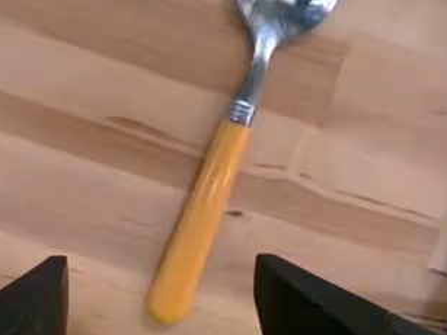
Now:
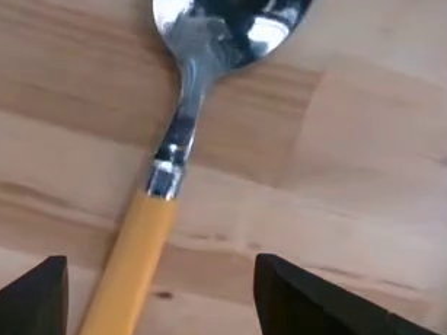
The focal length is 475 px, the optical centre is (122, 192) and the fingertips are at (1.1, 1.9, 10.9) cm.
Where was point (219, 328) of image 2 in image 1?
[276, 244]
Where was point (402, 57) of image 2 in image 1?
[405, 36]
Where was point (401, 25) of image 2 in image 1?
[403, 14]
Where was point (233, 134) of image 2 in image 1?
[288, 87]
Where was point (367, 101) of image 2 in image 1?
[383, 66]
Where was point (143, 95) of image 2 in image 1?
[227, 56]
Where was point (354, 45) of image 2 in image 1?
[371, 26]
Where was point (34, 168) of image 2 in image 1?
[146, 107]
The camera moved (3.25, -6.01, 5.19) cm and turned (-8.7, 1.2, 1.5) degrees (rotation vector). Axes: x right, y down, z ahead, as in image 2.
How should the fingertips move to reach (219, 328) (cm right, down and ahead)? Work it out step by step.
Match in image 1: (276, 244)
Lens distortion: small
Without the rotation = (276, 244) rotated by (8.7, -1.2, -1.5) degrees = (265, 168)
Disparity in y = 168 - 328 = -160 px
Pixels from centre = 168 - 192 = -24 px
Depth = (focal length * move down - pixels from centre * move ahead) / disparity = (475 * (-6.01) - (-24) * 5.19) / (-160) = (-2854.75 - (-124.56)) / (-160) = -2730.19 / (-160) = 17.1 cm
Right of the camera = (x - centre x) * depth / focal length = (219 - 122) * 17.1 / 475 = 3.5 cm
Down from the camera = (y - centre y) * depth / focal length = (328 - 192) * 17.1 / 475 = 4.9 cm
From the fingertips = (right, down, depth) - fingertips = (3.5, 4.9, 17.1) - (1.1, 1.9, 10.9) = (2.4, 3.0, 6.2) cm
Is that point where the fingertips would close? no
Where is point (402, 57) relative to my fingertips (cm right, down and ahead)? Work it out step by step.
Match in image 1: (405, 36)
Lens distortion: small
Without the rotation = (405, 36) rotated by (8.7, -1.2, -1.5) degrees = (404, -54)
Disparity in y = -54 - 57 = -111 px
Pixels from centre = -54 - 192 = -246 px
Depth = (focal length * move down - pixels from centre * move ahead) / disparity = (475 * (-6.01) - (-246) * 5.19) / (-111) = (-2854.75 - (-1276.74)) / (-111) = -1578.01 / (-111) = 14.2 cm
Right of the camera = (x - centre x) * depth / focal length = (402 - 122) * 14.2 / 475 = 8.4 cm
Down from the camera = (y - centre y) * depth / focal length = (57 - 192) * 14.2 / 475 = -4.0 cm
From the fingertips = (right, down, depth) - fingertips = (8.4, -4.0, 14.2) - (1.1, 1.9, 10.9) = (7.3, -5.9, 3.3) cm
Is that point where the fingertips would close? no
